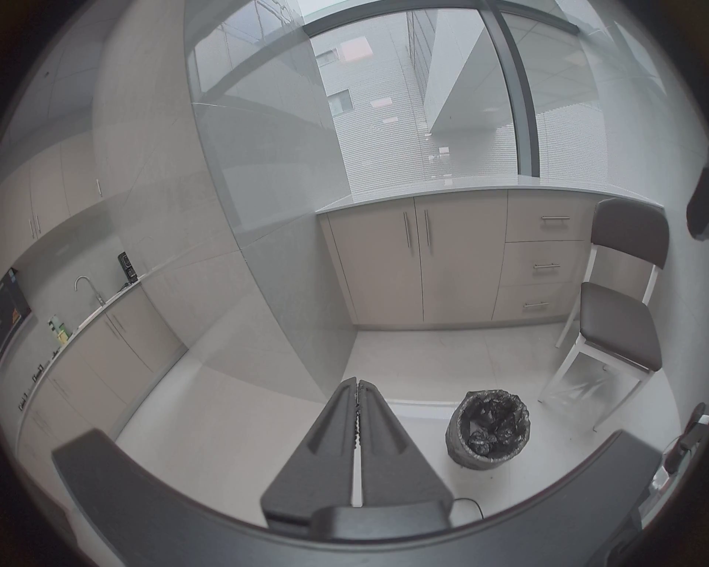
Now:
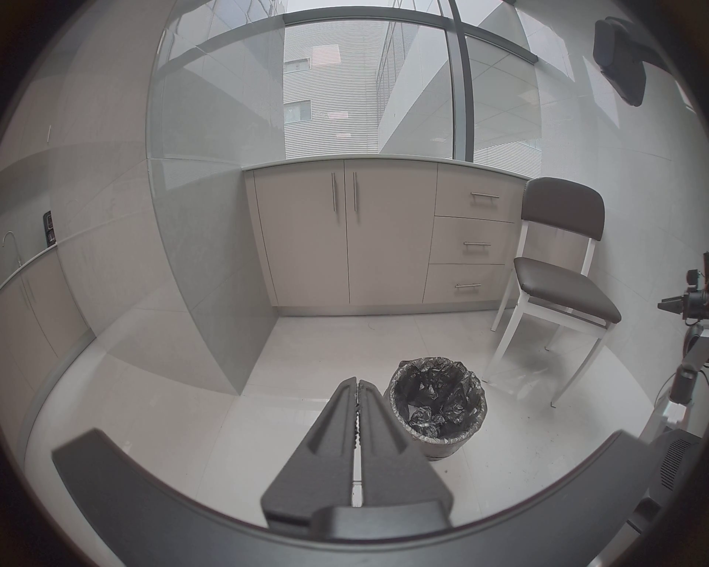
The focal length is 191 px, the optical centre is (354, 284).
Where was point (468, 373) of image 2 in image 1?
[520, 406]
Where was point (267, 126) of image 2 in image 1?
[326, 156]
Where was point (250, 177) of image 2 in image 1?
[324, 219]
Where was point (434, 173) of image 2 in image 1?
[504, 201]
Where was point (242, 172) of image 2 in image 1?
[316, 216]
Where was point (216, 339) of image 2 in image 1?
[316, 368]
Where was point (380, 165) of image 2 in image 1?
[450, 199]
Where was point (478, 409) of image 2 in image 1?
[522, 437]
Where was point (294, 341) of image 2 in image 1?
[374, 355]
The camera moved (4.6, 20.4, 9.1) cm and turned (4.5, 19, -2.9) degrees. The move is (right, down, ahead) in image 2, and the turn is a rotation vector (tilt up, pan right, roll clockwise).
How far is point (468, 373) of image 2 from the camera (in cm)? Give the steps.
Same point in image 1: (520, 406)
Lens distortion: too large to triangulate
Depth ≈ 41.7 cm
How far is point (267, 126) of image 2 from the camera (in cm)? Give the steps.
Same point in image 1: (326, 156)
Lens distortion: too large to triangulate
Depth ≈ 77.6 cm
